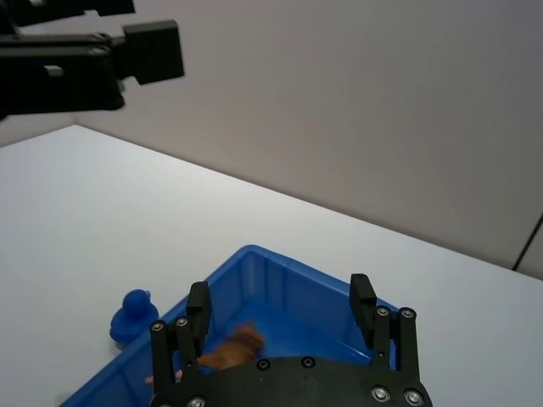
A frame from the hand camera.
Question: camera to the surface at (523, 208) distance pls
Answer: Close to 38.6 cm.

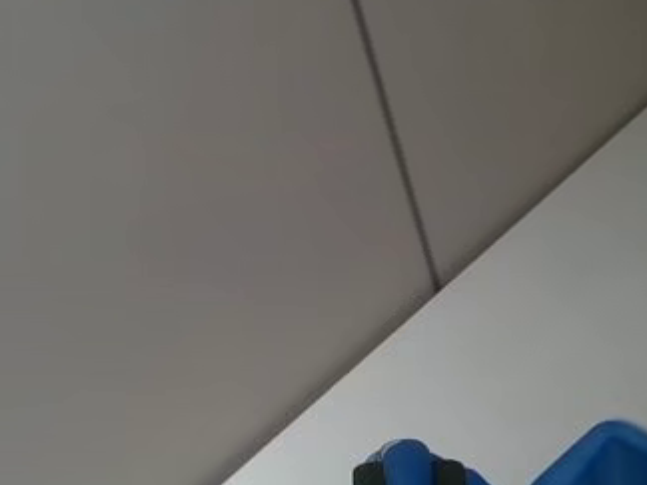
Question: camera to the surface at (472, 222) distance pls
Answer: Close to 61.2 cm.

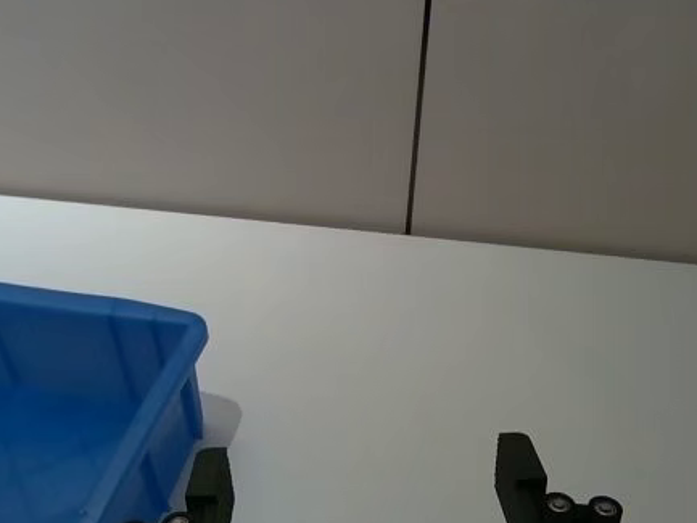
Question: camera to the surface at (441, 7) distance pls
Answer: Close to 42.7 cm.

